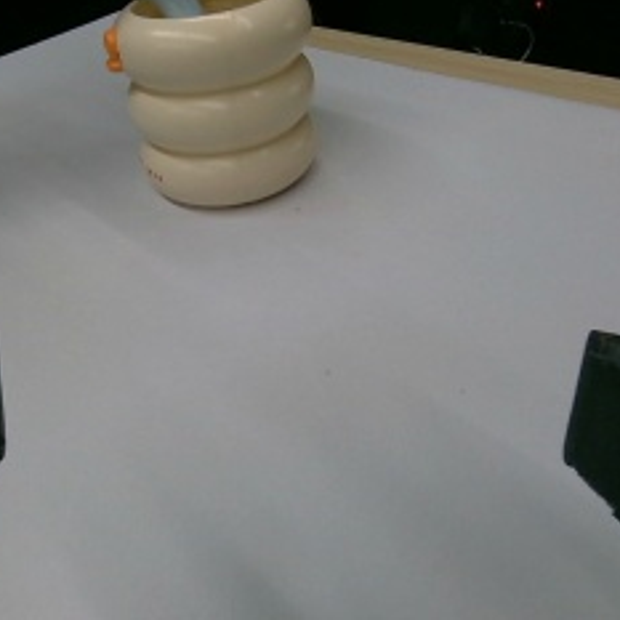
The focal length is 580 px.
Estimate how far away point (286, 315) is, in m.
0.252
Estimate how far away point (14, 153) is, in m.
0.423
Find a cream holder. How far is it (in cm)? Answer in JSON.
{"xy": [216, 67], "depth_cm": 26.8}
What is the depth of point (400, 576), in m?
0.165
